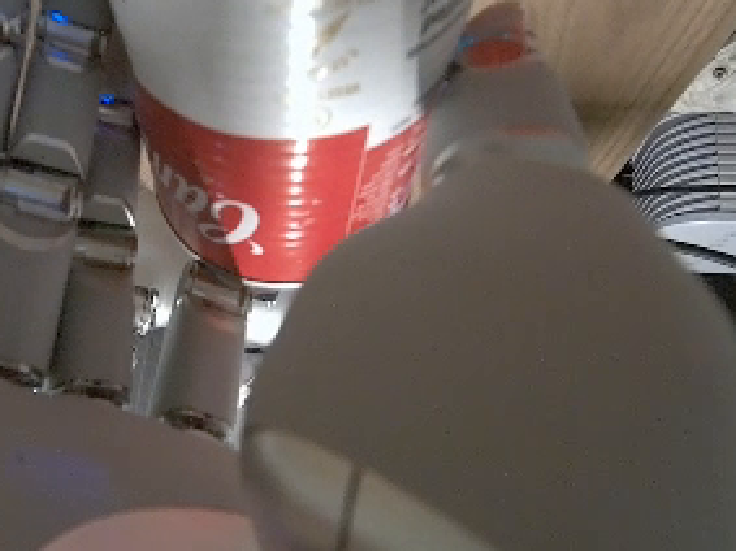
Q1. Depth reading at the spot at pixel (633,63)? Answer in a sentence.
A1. Along the camera's viewing axis, the spot at pixel (633,63) is 31.5cm out.

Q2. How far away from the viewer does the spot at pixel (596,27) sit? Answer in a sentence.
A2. Along the camera's viewing axis, the spot at pixel (596,27) is 29.0cm out.

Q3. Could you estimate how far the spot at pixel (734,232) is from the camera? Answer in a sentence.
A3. The distance between the camera and the spot at pixel (734,232) comes out to 129.1cm.

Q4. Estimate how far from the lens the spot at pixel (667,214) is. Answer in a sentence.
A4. The spot at pixel (667,214) is at a depth of 128.4cm.

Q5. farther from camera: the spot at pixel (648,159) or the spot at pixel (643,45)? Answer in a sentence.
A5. Between the spot at pixel (643,45) and the spot at pixel (648,159), the one that lies farther from the camera is the spot at pixel (648,159).

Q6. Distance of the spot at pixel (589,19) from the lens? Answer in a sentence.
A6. The z-distance from the camera to the spot at pixel (589,19) is 28.6cm.

